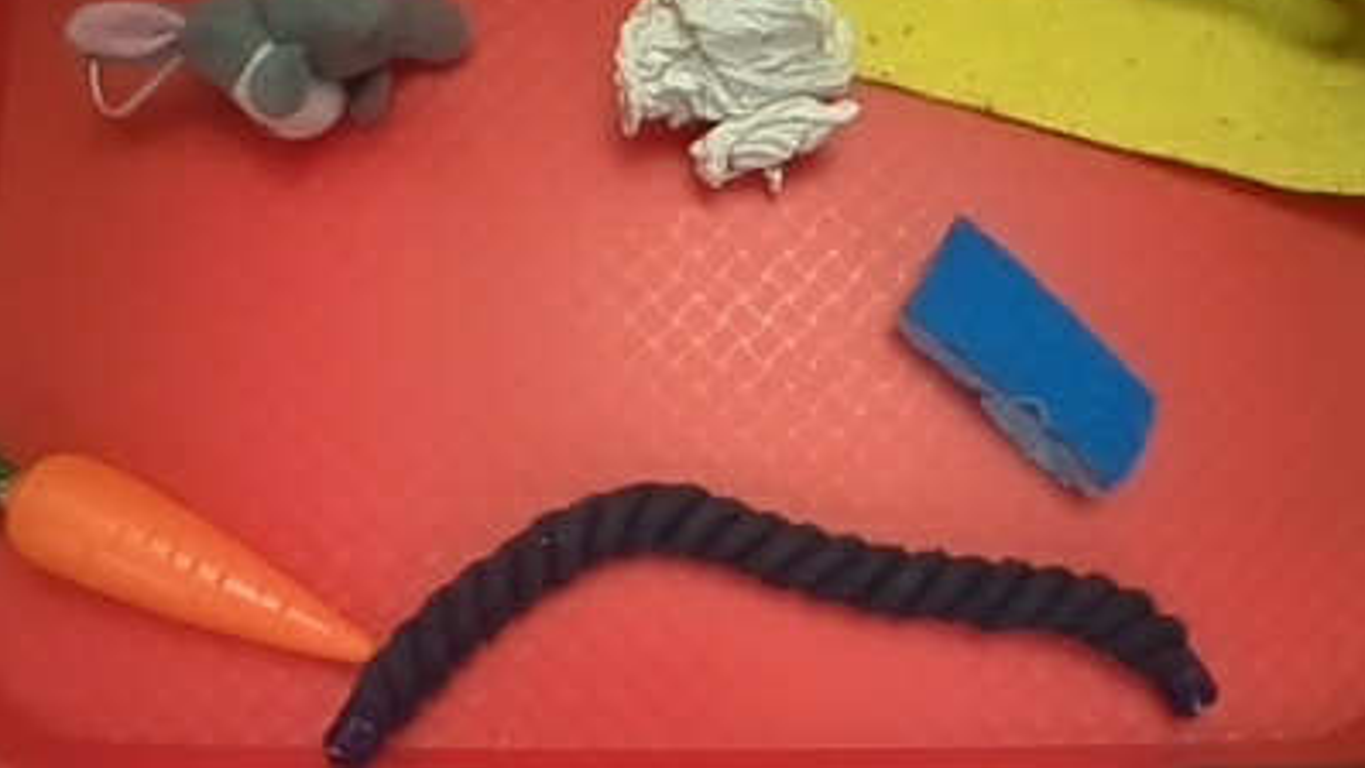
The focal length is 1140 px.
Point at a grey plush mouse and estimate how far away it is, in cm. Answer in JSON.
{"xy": [282, 32], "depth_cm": 25.5}
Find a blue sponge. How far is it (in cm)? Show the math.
Pixel: (1034, 358)
Edge pixels: (926, 265), (1136, 467)
Size in pixels = √((1136 - 926)² + (467 - 265)²) = 291 px
Actual size ≈ 7.1 cm
Distance from the camera = focal length × actual size / size in pixels = 1140 × 7.1 / 291 = 27.8 cm
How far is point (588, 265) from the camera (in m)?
0.283
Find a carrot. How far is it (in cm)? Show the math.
Pixel: (162, 543)
Edge pixels: (106, 595), (159, 490)
Size in pixels = √((159 - 106)² + (595 - 490)²) = 118 px
Actual size ≈ 2.8 cm
Distance from the camera = focal length × actual size / size in pixels = 1140 × 2.8 / 118 = 27.1 cm
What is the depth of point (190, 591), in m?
0.265
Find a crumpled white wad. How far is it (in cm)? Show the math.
Pixel: (735, 66)
Edge pixels: (614, 70), (850, 83)
Size in pixels = √((850 - 614)² + (83 - 70)²) = 236 px
Actual size ≈ 5.4 cm
Distance from the camera = focal length × actual size / size in pixels = 1140 × 5.4 / 236 = 26.1 cm
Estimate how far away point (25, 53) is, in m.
0.290
